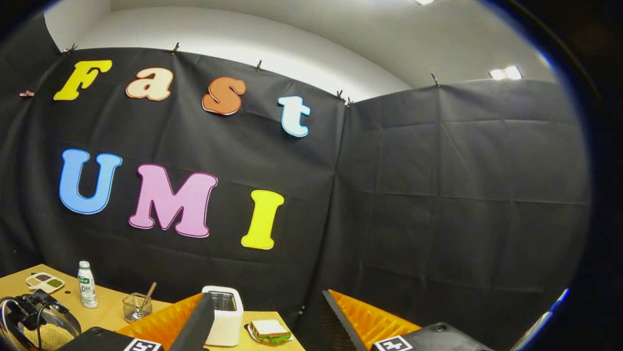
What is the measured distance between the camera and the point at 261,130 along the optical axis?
3.476ft

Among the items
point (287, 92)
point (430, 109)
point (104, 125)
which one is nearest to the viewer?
point (104, 125)

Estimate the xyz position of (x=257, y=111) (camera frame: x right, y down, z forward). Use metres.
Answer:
(-0.266, -0.383, 1.076)

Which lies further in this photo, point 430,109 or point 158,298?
point 430,109

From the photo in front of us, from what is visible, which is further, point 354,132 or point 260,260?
point 354,132

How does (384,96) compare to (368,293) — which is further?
(384,96)

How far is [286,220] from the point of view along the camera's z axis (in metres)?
1.031

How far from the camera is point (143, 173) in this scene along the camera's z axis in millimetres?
731

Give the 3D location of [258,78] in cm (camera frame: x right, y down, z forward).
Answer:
(-27.7, -64.9, 113.6)

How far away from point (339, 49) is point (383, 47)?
527 mm

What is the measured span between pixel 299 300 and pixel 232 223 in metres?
0.610

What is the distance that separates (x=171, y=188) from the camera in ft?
2.588

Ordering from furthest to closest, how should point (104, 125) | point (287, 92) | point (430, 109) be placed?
1. point (287, 92)
2. point (430, 109)
3. point (104, 125)

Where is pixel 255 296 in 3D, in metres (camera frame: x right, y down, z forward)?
(-0.248, 0.657, 0.874)

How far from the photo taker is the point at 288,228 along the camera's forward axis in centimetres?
102.7

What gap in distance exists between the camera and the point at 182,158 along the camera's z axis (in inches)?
32.97

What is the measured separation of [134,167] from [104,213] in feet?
0.886

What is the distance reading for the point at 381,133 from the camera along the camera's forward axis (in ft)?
3.698

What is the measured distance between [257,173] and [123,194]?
634 mm

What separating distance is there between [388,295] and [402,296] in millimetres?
64

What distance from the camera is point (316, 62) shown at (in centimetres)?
169.7

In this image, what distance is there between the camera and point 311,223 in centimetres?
110.1

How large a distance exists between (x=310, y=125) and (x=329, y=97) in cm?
33.1
